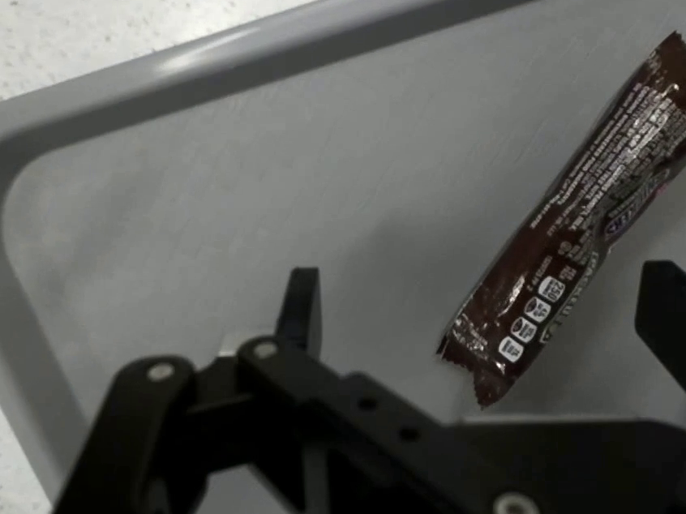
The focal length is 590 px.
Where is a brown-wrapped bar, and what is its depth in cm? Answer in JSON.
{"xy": [664, 115], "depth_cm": 18.6}
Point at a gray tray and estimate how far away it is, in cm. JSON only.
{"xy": [343, 139], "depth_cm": 21.9}
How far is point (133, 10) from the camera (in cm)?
21.1
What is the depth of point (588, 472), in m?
0.08
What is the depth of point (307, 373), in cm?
10.3
